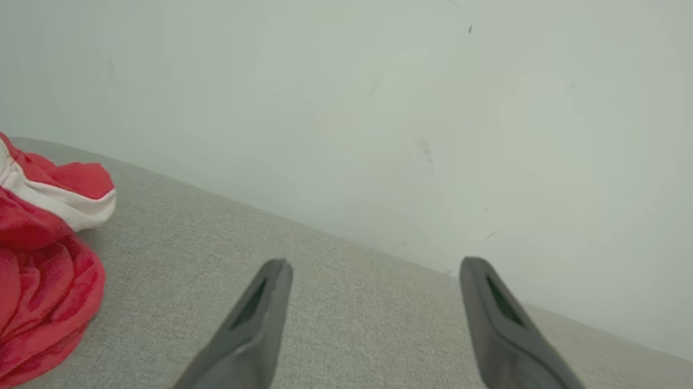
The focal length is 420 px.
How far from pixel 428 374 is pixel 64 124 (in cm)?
57.8

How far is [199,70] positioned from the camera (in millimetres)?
557

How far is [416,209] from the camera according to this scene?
64.0 cm

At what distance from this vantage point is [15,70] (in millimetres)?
558

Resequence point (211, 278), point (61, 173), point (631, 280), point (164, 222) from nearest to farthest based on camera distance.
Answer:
point (61, 173), point (211, 278), point (164, 222), point (631, 280)

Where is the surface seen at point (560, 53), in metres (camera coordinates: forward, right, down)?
(0.545, 0.277, -0.184)

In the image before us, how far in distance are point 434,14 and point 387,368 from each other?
430 mm

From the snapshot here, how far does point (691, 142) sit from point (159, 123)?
76.0 centimetres

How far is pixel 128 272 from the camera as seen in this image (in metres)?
0.275

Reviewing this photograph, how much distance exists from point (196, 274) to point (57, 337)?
0.102 metres

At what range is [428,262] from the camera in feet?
2.225

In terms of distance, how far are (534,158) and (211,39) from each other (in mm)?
467

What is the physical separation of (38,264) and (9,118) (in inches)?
18.69

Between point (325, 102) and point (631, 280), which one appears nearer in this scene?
point (325, 102)

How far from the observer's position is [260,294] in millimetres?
93

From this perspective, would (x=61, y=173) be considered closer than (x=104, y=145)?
Yes

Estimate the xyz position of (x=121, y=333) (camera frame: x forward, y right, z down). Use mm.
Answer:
(232, -124, 77)

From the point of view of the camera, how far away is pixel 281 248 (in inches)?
14.55

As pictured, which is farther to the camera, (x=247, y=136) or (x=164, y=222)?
(x=247, y=136)

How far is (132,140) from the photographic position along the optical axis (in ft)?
1.957

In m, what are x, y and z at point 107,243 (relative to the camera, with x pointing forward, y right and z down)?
(0.295, -0.165, 0.034)

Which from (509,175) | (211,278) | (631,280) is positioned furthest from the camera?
(631,280)

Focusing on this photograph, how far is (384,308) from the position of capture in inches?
13.41
